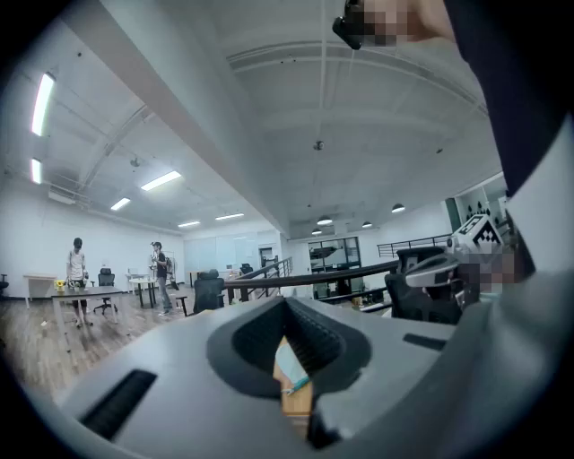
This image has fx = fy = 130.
Seen from the camera, of the point at (345, 176) and the point at (341, 132) the further one is the point at (345, 176).
From the viewpoint of this photo, the point at (210, 175) is two hundred eighty-nine centimetres away.
The point at (280, 141) is at a depth of two hundred forty-seven centimetres.
Looking through the camera, the point at (345, 263) is about six hundred forty-seven centimetres away.
The point at (272, 182) has a depth from the camera of three hundred twenty-one centimetres.
The range from the camera to the point at (373, 155) is two hundred eighty-one centimetres.
A string stretched from the point at (373, 155) to the point at (341, 132) would measure one hundred twenty-three centimetres.
